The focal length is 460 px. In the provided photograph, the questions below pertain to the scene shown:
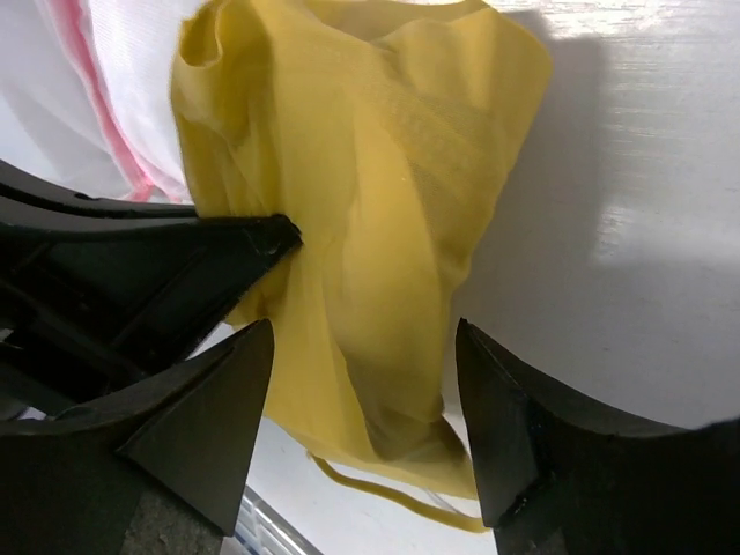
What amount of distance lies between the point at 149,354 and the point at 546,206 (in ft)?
0.484

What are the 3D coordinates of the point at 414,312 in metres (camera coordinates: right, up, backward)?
(0.008, -0.009, -0.110)

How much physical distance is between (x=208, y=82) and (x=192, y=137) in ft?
0.079

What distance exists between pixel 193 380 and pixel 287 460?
0.223m

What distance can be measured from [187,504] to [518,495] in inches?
2.45

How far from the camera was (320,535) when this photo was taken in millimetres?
300

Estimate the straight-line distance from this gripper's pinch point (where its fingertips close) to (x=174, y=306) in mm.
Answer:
75

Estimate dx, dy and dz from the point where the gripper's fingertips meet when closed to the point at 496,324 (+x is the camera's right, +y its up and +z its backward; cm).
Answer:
(4.4, 0.2, -0.2)

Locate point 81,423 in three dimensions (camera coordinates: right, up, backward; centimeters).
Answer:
(-4.3, -2.1, -6.5)

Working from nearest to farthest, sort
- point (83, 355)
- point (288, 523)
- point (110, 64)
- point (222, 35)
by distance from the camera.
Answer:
point (222, 35) → point (83, 355) → point (110, 64) → point (288, 523)

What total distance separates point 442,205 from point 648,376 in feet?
0.253

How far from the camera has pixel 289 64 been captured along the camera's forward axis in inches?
4.66

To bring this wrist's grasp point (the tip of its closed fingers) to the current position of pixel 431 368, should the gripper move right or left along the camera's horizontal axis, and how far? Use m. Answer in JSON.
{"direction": "right", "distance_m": 0.019}

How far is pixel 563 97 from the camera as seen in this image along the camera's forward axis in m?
0.114

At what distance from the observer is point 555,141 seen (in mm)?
119

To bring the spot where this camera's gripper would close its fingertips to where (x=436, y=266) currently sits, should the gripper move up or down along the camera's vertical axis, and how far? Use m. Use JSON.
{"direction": "up", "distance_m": 0.020}

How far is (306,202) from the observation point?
138 mm

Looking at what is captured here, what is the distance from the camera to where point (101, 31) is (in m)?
0.243

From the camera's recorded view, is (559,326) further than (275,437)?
No

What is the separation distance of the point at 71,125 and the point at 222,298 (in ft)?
0.645

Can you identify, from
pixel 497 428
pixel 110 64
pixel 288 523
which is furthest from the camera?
pixel 288 523

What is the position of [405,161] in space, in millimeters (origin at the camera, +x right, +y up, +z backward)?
(6, 25, -101)

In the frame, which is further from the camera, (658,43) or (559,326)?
(559,326)

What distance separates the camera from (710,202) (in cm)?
10.2

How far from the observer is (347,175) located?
0.117 m

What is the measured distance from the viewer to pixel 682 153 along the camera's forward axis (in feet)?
0.335

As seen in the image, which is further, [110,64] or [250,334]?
[110,64]
